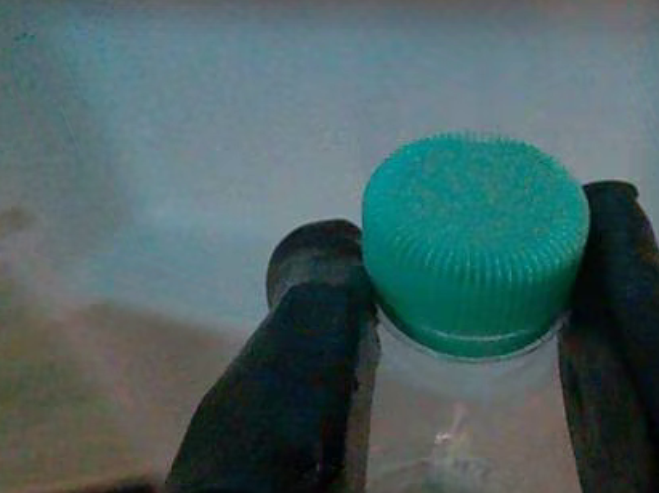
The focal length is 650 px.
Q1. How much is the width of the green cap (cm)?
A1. 2.8 cm

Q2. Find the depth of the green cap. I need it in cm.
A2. 8.2 cm

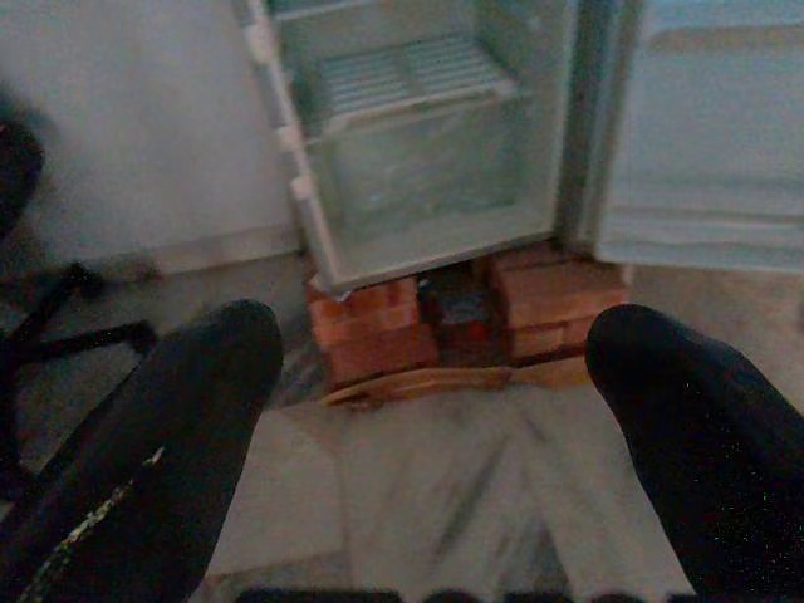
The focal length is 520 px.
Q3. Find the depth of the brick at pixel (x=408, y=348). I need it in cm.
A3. 99.5 cm

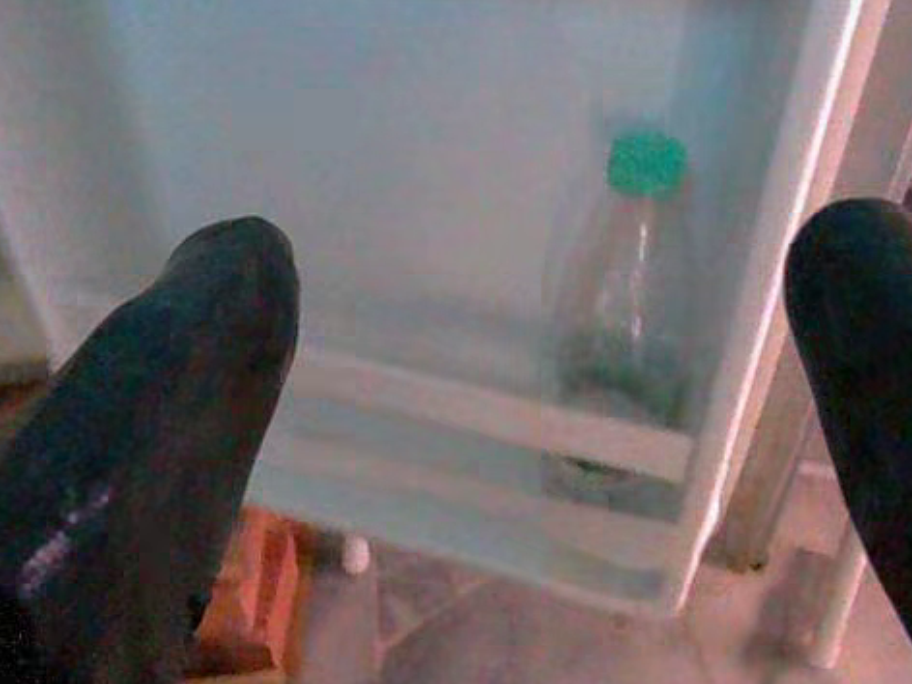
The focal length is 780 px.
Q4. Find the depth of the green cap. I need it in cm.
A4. 30.0 cm

